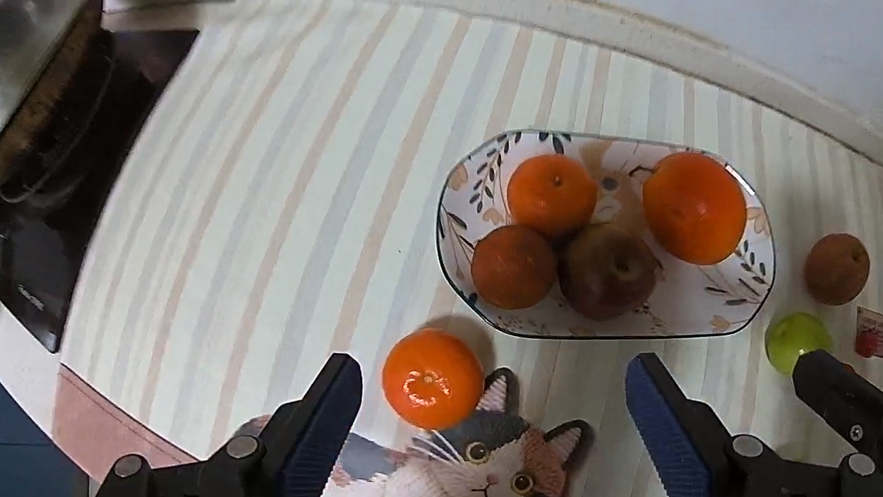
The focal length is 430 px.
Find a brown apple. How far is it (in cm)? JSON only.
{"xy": [836, 268], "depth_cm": 29.0}
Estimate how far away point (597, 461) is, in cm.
27.8
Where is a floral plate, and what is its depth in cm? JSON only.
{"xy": [761, 258], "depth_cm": 31.4}
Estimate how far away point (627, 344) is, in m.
0.31
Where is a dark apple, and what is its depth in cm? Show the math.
Position in the image: (609, 270)
Edge pixels: (570, 303), (643, 240)
Size in the image = √((643 - 570)² + (303 - 240)²) = 96 px
Actual size ≈ 6.3 cm
Depth = focal length · actual size / size in the image = 430 · 6.3 / 96 = 28.2 cm
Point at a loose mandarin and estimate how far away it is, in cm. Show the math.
Position in the image: (433, 388)
Edge pixels: (401, 339), (462, 419)
Size in the image = √((462 - 401)² + (419 - 339)²) = 101 px
Actual size ≈ 6.3 cm
Depth = focal length · actual size / size in the image = 430 · 6.3 / 101 = 26.8 cm
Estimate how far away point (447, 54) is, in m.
0.39
